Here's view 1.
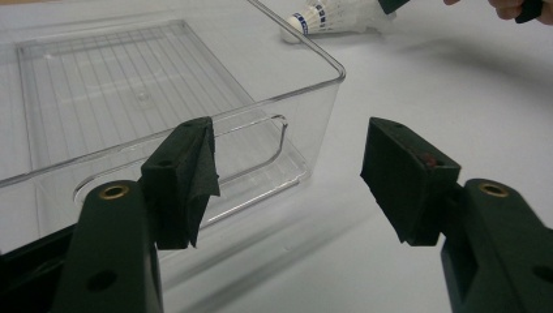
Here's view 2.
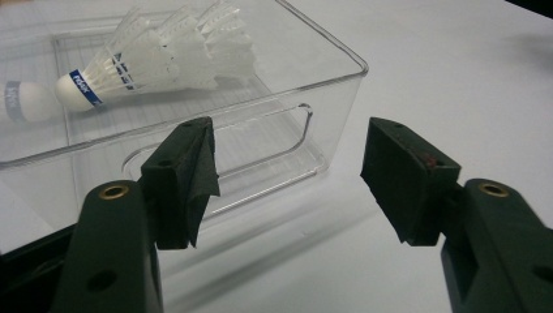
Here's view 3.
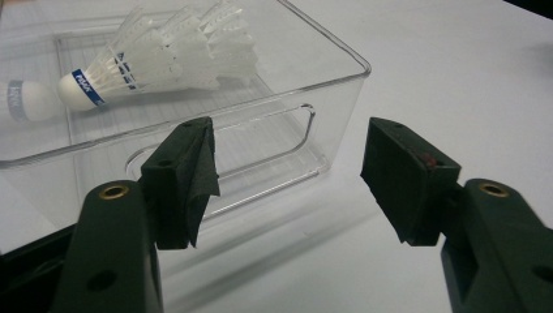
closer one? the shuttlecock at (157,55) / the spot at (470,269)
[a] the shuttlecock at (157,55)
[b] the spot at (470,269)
b

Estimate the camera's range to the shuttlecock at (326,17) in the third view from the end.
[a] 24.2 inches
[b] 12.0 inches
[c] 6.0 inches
b

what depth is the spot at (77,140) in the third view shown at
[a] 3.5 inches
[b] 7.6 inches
b

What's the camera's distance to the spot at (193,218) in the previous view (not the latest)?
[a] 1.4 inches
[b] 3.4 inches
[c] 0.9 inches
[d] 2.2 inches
b

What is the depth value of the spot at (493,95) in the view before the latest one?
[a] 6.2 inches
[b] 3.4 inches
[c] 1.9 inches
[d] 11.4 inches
d

